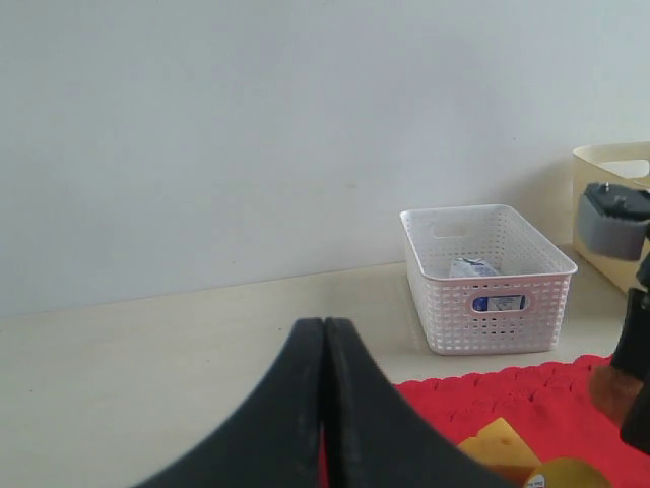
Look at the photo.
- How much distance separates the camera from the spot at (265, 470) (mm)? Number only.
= 61
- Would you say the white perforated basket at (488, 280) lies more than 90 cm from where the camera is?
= No.
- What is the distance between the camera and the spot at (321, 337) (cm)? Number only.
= 10
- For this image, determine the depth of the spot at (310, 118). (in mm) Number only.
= 566
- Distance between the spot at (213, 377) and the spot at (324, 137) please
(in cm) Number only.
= 29
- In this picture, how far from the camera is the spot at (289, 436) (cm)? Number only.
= 7
